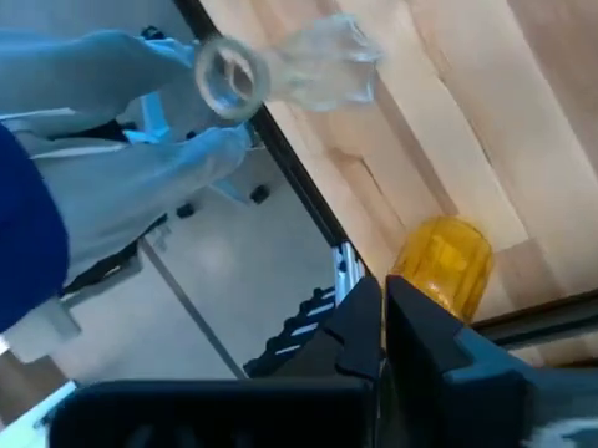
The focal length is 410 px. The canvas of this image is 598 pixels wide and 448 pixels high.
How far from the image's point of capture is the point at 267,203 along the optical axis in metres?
1.465

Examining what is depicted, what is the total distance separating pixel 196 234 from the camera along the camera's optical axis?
5.680 feet

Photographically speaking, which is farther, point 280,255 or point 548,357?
point 280,255

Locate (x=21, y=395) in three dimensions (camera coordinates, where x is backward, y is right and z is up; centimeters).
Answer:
(-235.5, -149.8, -93.2)

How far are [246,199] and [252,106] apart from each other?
130.3 cm

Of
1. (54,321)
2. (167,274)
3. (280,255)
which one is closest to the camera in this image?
(54,321)

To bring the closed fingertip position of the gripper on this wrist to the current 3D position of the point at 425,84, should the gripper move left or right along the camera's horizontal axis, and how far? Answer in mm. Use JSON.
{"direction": "right", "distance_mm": 63}

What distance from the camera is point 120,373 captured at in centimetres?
254.6

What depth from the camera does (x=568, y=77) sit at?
0.728 feet

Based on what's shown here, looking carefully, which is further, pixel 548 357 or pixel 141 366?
pixel 141 366

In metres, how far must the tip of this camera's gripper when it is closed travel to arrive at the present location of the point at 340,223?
0.237

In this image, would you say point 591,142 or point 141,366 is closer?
point 591,142

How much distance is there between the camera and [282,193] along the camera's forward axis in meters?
1.411

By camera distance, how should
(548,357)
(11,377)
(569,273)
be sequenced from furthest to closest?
(11,377), (548,357), (569,273)

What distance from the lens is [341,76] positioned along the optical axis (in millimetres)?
267

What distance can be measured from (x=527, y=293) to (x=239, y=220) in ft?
4.416

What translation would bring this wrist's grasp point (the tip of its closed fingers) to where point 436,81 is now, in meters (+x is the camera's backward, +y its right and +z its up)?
(-0.153, 0.069, 0.114)

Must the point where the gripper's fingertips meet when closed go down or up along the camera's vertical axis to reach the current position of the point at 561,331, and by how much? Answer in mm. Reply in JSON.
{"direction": "down", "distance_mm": 56}

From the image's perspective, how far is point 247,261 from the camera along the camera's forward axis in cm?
164.5

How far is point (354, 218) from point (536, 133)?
14.9 cm

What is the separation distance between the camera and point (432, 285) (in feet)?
0.801

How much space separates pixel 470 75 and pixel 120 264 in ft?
3.384

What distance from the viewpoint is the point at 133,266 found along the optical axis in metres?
1.151

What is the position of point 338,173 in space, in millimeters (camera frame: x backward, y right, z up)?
(-326, 32, 41)

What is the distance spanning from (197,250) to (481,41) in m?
1.640

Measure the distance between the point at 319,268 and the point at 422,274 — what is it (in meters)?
1.218

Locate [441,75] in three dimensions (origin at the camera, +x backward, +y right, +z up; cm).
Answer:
(-25.8, 9.4, 9.8)
